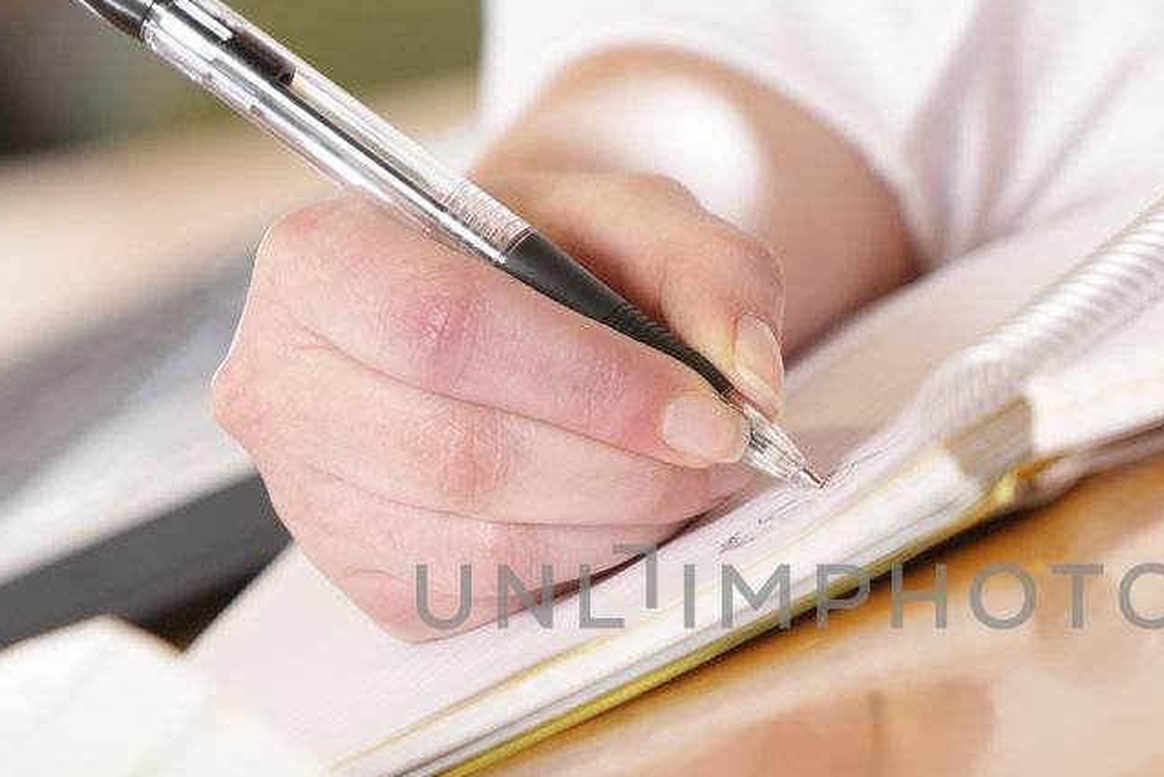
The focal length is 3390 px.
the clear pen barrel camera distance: 52 cm.
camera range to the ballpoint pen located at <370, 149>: 52 cm.
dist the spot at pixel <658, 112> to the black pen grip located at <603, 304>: 15 cm.
